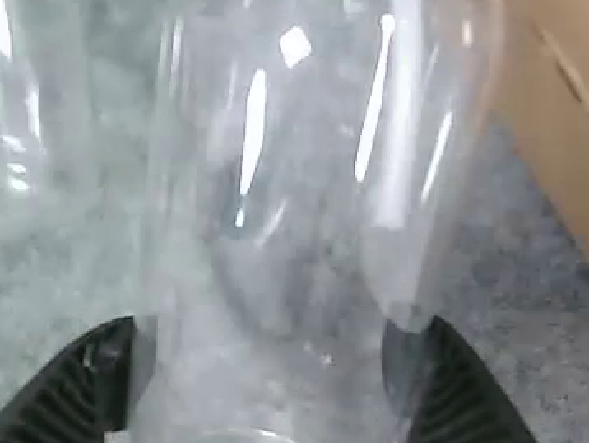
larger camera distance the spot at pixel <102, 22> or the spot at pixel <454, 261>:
spot at pixel <454, 261>
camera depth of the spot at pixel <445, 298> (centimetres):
17.2
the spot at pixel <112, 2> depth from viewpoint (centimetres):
14.4
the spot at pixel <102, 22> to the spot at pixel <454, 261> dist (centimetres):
9.1
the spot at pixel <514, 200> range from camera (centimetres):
16.6
